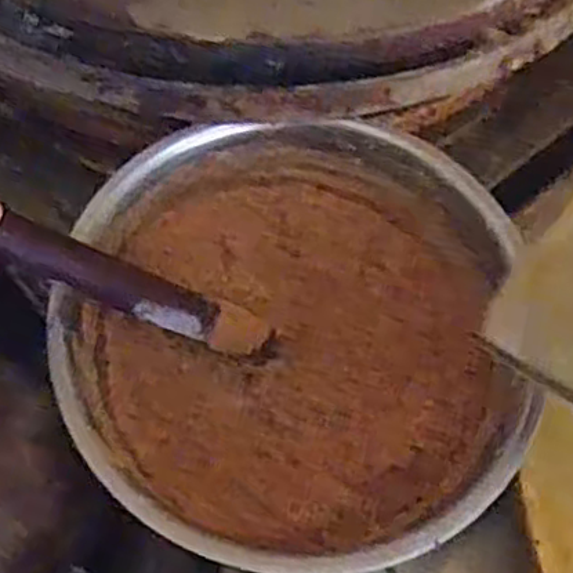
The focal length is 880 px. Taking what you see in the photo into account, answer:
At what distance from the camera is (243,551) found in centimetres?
45.8

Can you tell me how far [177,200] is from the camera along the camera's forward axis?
22.25 inches

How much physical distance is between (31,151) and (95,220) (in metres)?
0.18

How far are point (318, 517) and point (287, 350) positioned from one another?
11.3 centimetres

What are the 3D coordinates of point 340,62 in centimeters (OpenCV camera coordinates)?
(3.3, -13.8, 53.5)

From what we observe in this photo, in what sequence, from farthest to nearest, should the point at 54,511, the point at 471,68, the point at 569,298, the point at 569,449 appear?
the point at 54,511
the point at 471,68
the point at 569,449
the point at 569,298

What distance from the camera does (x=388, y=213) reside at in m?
0.58

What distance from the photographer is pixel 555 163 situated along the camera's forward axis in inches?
26.88

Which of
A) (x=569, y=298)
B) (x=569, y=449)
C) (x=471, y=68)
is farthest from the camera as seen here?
(x=471, y=68)

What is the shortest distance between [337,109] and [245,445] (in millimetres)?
212

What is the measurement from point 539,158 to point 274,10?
268 mm

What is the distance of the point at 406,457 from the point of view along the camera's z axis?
1.708 ft

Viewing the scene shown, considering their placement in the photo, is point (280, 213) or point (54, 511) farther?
point (54, 511)

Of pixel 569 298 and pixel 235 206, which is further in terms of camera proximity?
pixel 235 206

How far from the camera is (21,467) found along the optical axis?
2.528ft

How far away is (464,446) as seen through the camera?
1.724 feet

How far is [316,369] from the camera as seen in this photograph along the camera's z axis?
0.56 m

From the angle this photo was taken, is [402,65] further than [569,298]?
Yes

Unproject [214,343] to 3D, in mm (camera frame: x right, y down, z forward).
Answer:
(-41, 32, 519)

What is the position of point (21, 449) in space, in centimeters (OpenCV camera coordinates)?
(-22.8, 13.9, 78.0)

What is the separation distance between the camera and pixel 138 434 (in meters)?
0.53

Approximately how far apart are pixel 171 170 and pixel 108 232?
53 millimetres
